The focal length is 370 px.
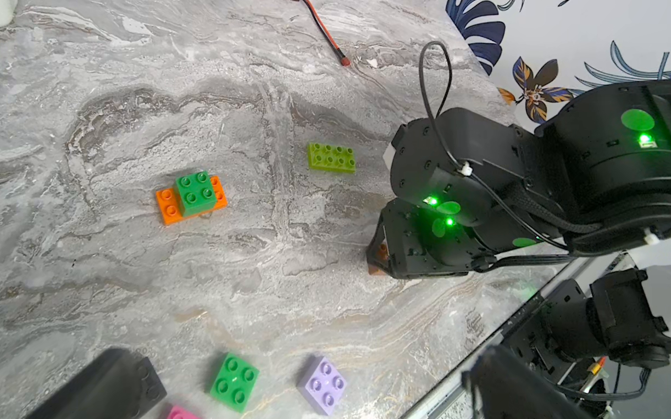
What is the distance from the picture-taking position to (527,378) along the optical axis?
0.09 metres

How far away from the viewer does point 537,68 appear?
29.76 inches

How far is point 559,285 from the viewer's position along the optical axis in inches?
23.57

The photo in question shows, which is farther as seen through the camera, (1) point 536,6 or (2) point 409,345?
(1) point 536,6

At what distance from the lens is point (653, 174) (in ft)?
0.72

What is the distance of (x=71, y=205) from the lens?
12.27 inches

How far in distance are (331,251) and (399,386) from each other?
0.480ft

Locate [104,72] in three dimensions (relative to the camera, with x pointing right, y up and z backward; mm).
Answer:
(-249, 138, -363)

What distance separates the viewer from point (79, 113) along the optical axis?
1.110 feet

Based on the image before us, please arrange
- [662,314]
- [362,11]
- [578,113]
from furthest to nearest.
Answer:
[362,11], [662,314], [578,113]

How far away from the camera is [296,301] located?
15.30 inches

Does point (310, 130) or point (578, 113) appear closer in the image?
point (578, 113)

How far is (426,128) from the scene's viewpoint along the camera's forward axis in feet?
0.84

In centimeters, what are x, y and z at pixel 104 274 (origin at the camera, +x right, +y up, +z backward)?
(-20.0, -5.1, -31.0)

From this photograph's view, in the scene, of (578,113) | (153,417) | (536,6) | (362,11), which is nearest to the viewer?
(578,113)

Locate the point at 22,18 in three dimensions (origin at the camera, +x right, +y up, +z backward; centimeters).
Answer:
(-32.6, 18.5, -33.7)

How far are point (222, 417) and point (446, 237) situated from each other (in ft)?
0.78

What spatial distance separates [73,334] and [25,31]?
0.29m

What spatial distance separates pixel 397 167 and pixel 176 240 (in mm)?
218

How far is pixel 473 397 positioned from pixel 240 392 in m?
0.28

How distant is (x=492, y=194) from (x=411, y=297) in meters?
0.24

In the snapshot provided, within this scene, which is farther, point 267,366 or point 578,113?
point 267,366

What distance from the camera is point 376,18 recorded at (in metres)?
0.64
